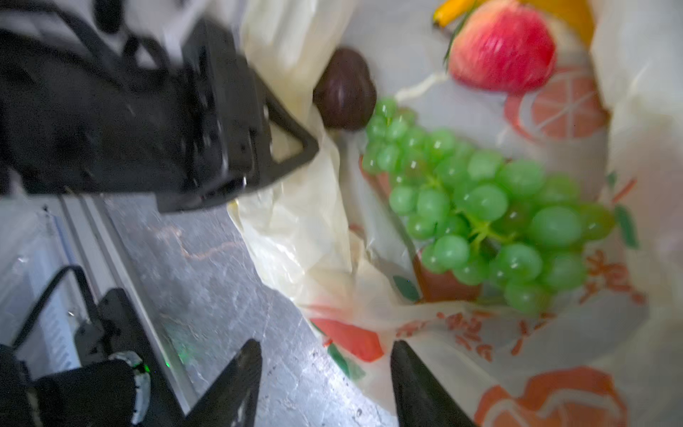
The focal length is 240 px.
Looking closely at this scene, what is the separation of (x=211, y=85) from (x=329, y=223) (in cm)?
9.8

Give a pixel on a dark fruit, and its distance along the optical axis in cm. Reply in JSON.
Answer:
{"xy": [345, 91], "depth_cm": 18.3}

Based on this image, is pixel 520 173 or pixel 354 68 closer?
pixel 520 173

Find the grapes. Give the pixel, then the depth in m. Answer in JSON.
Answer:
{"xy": [491, 221], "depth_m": 0.128}

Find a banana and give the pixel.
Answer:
(450, 11)

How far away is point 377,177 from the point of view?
20.0cm

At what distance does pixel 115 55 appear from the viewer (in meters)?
0.091

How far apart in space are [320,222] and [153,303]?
0.696 ft

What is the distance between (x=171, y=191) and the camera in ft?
0.376

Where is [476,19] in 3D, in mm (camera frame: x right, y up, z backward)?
(109, 133, -175)

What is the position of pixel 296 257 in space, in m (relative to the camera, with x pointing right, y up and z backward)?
(-0.020, -0.027, -0.157)

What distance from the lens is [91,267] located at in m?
0.291

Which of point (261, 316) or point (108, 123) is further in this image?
point (261, 316)

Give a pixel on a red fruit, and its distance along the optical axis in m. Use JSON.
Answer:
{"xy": [502, 48], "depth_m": 0.166}

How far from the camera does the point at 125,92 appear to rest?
0.093m

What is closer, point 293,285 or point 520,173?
point 520,173

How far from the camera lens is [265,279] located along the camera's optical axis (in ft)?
0.550

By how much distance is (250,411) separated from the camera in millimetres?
82

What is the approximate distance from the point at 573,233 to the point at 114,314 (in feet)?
1.229

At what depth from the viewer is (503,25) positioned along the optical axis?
163 mm

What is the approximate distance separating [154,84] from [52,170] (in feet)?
0.152
